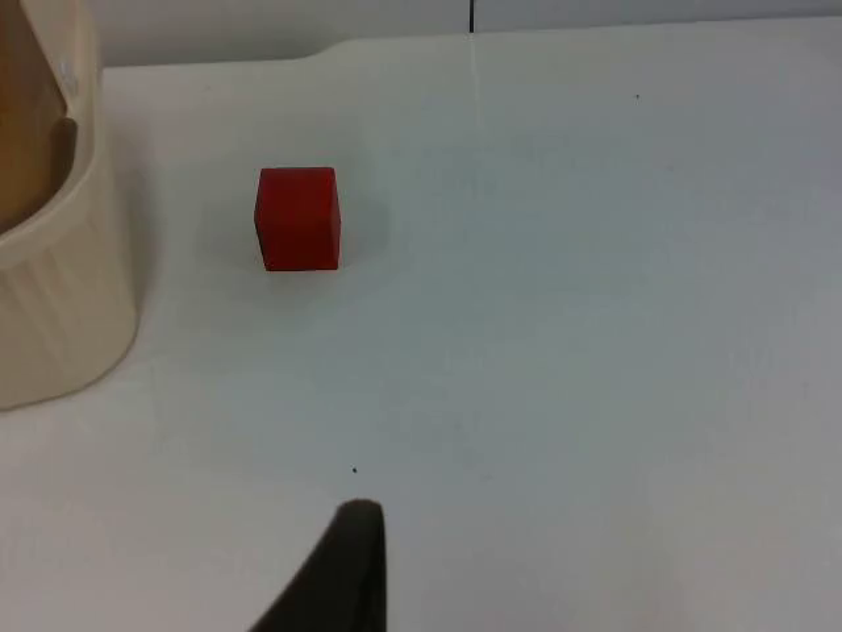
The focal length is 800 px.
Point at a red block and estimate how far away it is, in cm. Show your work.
Location: (296, 211)
Edge pixels: (296, 169), (299, 271)
Size in pixels = √((299 - 296)² + (271 - 169)²) = 102 px
Actual size ≈ 6.3 cm
Distance from the camera = focal length × actual size / size in pixels = 800 × 6.3 / 102 = 49.4 cm
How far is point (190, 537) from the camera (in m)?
0.393
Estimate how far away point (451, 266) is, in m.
0.522
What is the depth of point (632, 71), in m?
0.676
